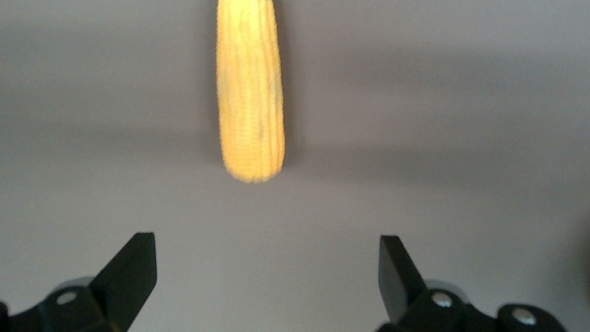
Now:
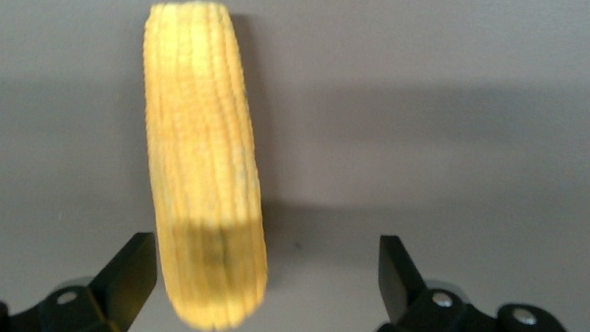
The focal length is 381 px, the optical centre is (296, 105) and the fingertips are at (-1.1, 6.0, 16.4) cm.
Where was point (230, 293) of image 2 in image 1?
[264, 158]
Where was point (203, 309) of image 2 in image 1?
[248, 167]
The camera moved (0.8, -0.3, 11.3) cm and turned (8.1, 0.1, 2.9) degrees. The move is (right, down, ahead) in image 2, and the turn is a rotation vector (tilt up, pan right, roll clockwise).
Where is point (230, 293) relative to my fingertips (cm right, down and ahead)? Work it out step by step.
In image 1: (264, 158)
Lens distortion: small
With the camera's turn undone = (264, 158) rotated by (-8.1, -0.1, -2.9) degrees = (267, 216)
Parallax in y = 216 - 293 = -77 px
Pixels from centre = 216 - 105 = 111 px
Depth = (focal length × move down - pixels from centre × move ahead) / parallax = (381 × (-0.3) - 111 × 11.3) / (-77) = (-114.3 - 1254.3) / (-77) = -1368.6 / (-77) = 17.8 cm
Right of the camera = (x - centre x) × depth / focal length = (230 - 296) × 17.8 / 381 = -3.1 cm
Down from the camera = (y - centre y) × depth / focal length = (293 - 105) × 17.8 / 381 = 8.8 cm
Offset = (right, down, depth) - fingertips = (-3.1, 8.8, 17.8) - (-1.1, 6.0, 16.4) = (-2.0, 2.8, 1.4) cm
Between the fingers? no
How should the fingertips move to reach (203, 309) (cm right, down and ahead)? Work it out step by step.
In image 1: (248, 167)
Lens distortion: small
With the camera's turn undone = (248, 167) rotated by (-8.1, -0.1, -2.9) degrees = (250, 226)
Parallax in y = 226 - 309 = -83 px
Pixels from centre = 226 - 105 = 121 px
Depth = (focal length × move down - pixels from centre × move ahead) / parallax = (381 × (-0.3) - 121 × 11.3) / (-83) = (-114.3 - 1367.3) / (-83) = -1481.6 / (-83) = 17.9 cm
Right of the camera = (x - centre x) × depth / focal length = (203 - 296) × 17.9 / 381 = -4.4 cm
Down from the camera = (y - centre y) × depth / focal length = (309 - 105) × 17.9 / 381 = 9.6 cm
Offset = (right, down, depth) - fingertips = (-4.4, 9.6, 17.9) - (-1.1, 6.0, 16.4) = (-3.3, 3.6, 1.5) cm
Between the fingers? no
